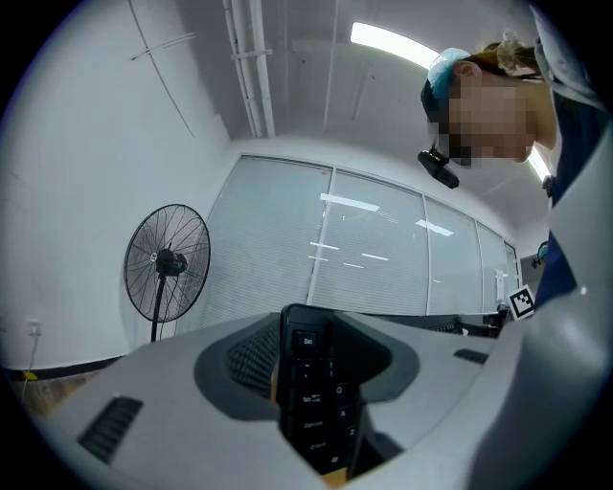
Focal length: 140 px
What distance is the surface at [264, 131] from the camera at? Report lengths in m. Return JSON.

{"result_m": 1.278}

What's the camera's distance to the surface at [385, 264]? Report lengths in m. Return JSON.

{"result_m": 1.054}

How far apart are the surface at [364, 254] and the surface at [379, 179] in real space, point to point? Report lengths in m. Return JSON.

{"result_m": 0.774}

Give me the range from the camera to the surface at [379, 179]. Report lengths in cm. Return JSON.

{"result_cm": 124.1}

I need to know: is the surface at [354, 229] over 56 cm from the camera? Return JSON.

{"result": true}

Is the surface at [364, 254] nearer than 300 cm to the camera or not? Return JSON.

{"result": true}

